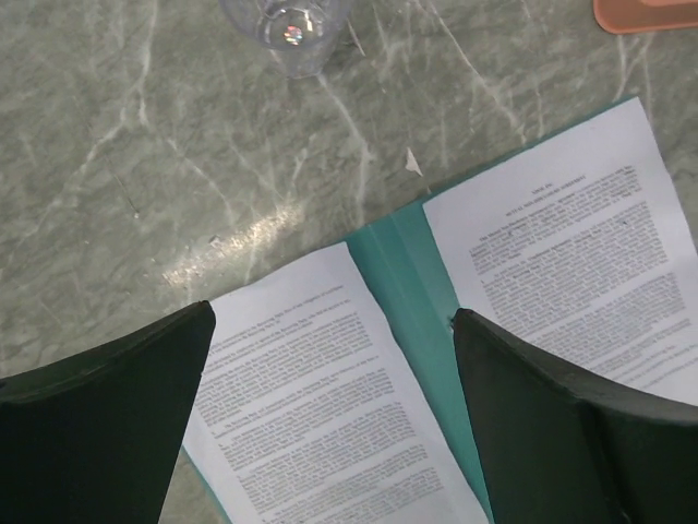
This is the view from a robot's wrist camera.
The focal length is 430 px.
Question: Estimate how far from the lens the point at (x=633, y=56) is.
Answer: ~357 mm

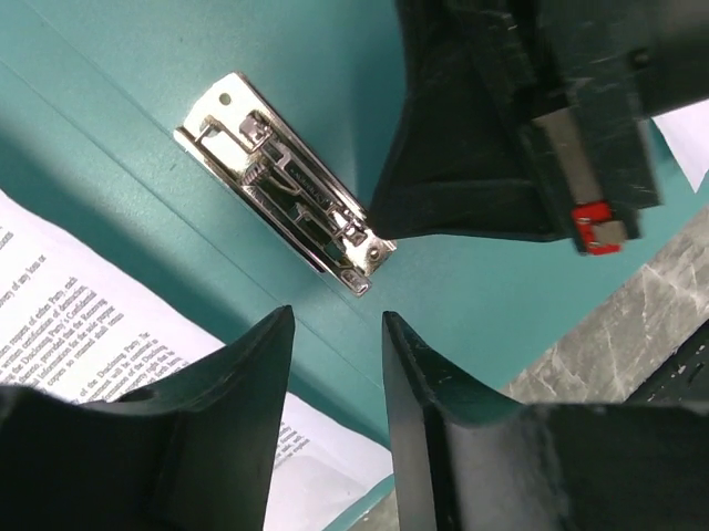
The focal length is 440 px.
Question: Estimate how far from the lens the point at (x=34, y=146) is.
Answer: ~156 mm

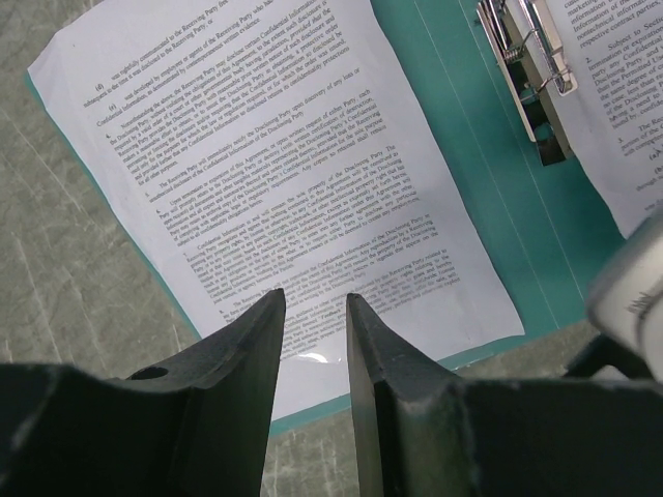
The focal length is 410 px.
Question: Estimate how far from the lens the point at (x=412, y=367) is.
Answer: ~80 mm

